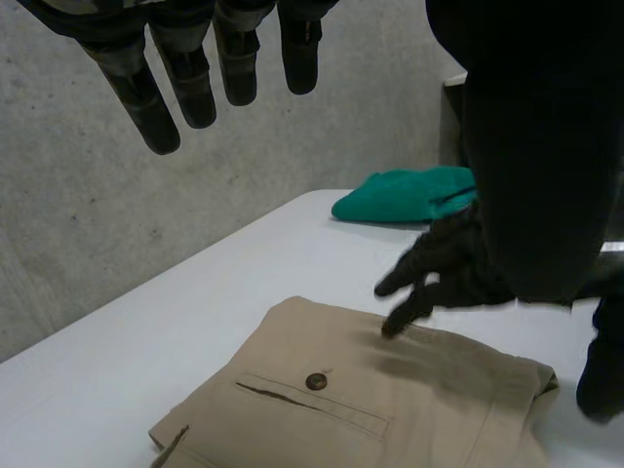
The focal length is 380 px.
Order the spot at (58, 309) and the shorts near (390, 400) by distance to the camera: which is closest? The shorts near (390, 400).
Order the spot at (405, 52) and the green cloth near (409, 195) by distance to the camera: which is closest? The green cloth near (409, 195).
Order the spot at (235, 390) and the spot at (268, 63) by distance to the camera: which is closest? The spot at (235, 390).
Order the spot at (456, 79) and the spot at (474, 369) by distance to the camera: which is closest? The spot at (474, 369).
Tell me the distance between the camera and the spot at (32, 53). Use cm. Roughly 54.0 centimetres.
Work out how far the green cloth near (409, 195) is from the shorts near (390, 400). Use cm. Roughly 37.9 centimetres.
